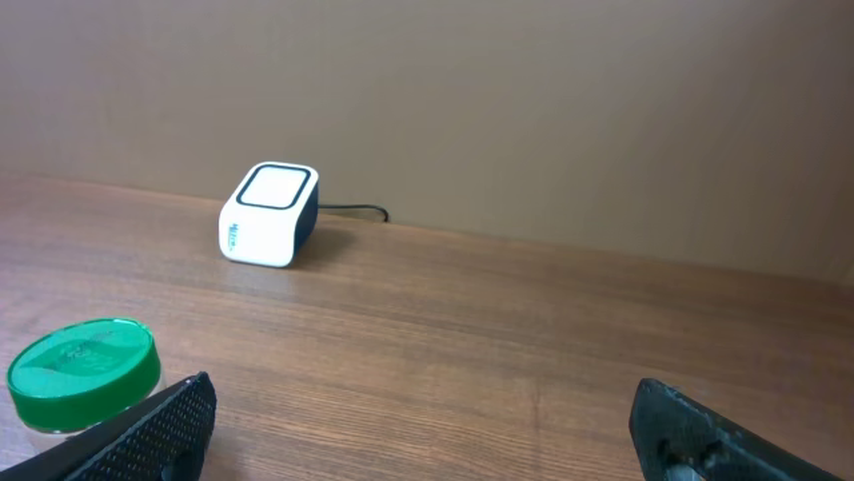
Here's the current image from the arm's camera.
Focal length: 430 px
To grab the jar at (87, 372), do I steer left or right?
left
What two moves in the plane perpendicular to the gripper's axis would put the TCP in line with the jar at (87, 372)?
left 17.6 cm and down 8.5 cm
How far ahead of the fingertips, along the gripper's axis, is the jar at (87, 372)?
10.1 cm
